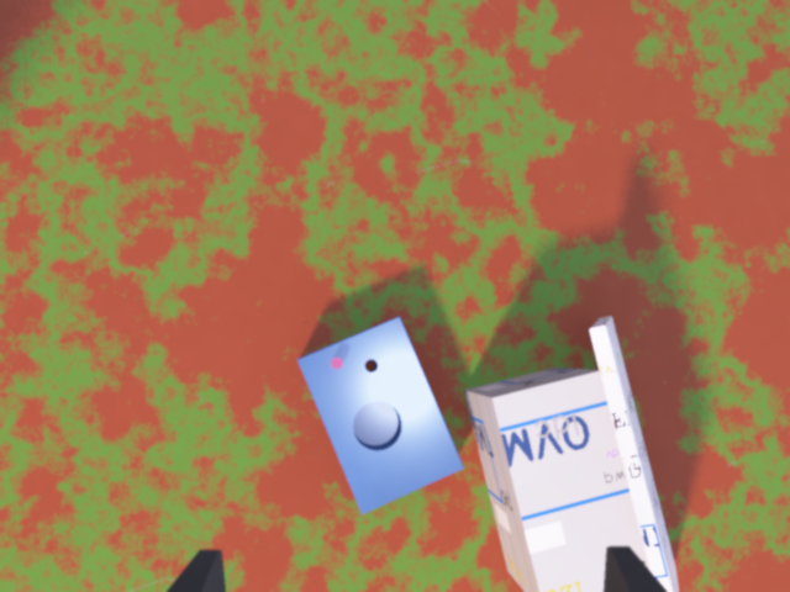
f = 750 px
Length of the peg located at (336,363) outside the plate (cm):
0.6
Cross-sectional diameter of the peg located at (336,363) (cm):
0.5
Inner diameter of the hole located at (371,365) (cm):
0.6
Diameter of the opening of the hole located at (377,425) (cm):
2.3
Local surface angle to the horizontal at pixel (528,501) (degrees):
0
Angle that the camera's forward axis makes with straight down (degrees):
7
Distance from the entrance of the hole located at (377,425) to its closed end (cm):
2.0
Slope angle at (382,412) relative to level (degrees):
0
